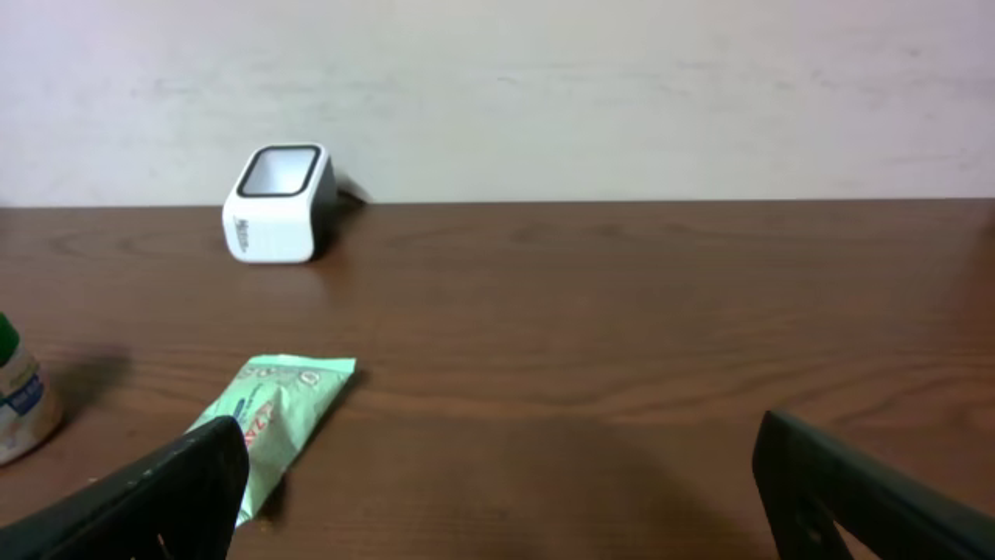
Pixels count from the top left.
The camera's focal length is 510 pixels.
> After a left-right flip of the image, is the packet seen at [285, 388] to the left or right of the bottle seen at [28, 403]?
left
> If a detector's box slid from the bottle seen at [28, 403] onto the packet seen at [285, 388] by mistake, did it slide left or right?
right
